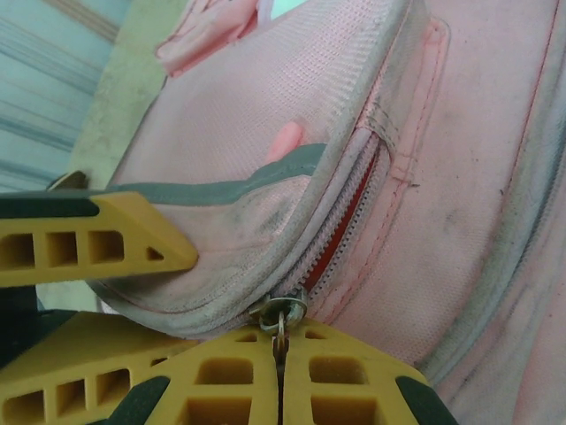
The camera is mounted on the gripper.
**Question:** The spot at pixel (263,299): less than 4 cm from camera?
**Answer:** no

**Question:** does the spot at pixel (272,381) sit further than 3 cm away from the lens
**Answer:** yes

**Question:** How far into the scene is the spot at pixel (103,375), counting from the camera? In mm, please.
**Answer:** It's about 110 mm away.

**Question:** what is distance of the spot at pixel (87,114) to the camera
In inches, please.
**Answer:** It's roughly 24 in from the lens.

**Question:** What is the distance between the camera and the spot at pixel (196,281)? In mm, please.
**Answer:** 104 mm.

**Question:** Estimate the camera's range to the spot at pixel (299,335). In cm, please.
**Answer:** Looks like 8 cm.

